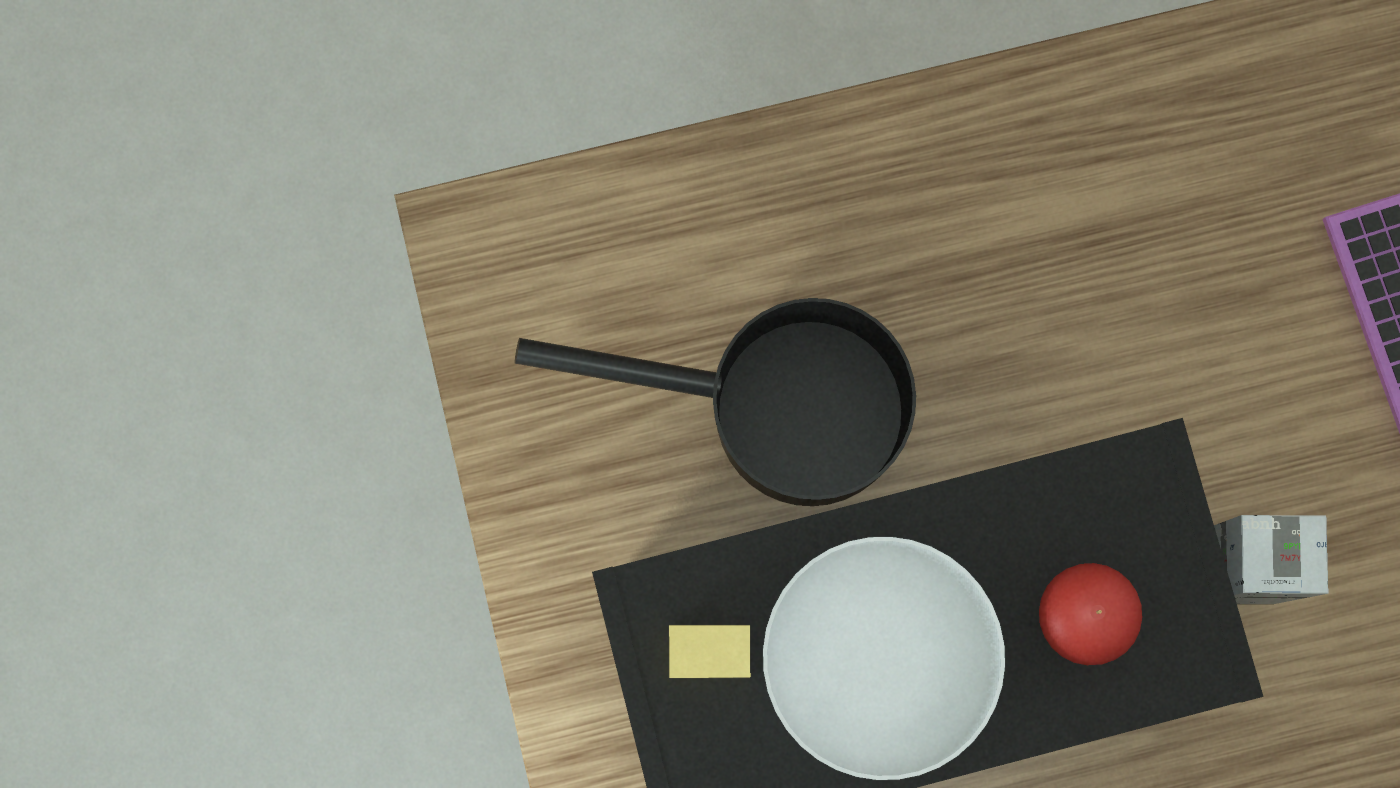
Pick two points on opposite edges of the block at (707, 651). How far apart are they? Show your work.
Real size ≈ 6.0 cm
Edge pixels: (669, 651), (749, 651)
Size in the image = 749 - 669 = 80 px
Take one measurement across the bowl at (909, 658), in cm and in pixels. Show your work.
Real size ≈ 17.9 cm
Edge pixels: (763, 658), (1004, 658)
Size in the image = 1004 - 763 = 241 px
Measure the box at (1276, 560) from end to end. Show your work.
Real size ≈ 8.0 cm
Edge pixels: (1224, 560), (1326, 560)
Size in the image = 1326 - 1224 = 102 px
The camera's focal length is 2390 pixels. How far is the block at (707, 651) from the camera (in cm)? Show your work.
Depth = focal length * real size / size in the image = 2390 * 6.0 / 80 = 179.2 cm
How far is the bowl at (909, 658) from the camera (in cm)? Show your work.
Depth = focal length * real size / size in the image = 2390 * 17.9 / 241 = 177.5 cm
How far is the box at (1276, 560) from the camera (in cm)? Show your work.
Depth = focal length * real size / size in the image = 2390 * 8.0 / 102 = 187.5 cm
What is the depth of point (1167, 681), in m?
1.811
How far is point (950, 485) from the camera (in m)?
1.831
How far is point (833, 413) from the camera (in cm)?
208.3
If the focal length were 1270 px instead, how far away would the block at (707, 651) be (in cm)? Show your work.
Depth = focal length * real size / size in the image = 1270 * 6.0 / 80 = 95.2 cm
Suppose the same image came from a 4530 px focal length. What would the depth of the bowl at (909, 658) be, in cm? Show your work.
Depth = focal length * real size / size in the image = 4530 * 17.9 / 241 = 336.5 cm
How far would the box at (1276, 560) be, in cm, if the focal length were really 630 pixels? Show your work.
Depth = focal length * real size / size in the image = 630 * 8.0 / 102 = 49.4 cm
